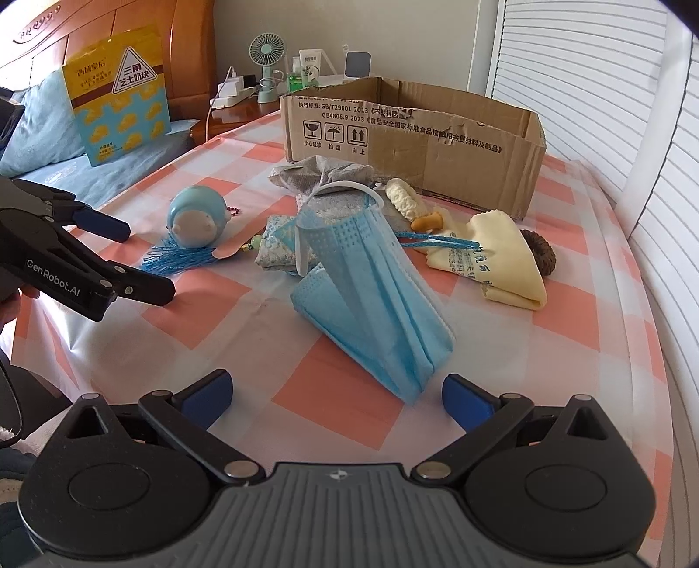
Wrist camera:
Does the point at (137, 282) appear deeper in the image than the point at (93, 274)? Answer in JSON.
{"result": true}
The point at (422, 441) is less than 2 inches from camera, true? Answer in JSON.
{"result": false}
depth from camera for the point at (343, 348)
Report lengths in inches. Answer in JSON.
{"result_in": 6.0}
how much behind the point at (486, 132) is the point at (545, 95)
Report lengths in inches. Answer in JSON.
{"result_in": 11.7}
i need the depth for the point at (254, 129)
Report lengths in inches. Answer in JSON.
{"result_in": 16.8}
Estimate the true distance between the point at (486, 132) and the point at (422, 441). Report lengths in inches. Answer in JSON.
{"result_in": 9.0}
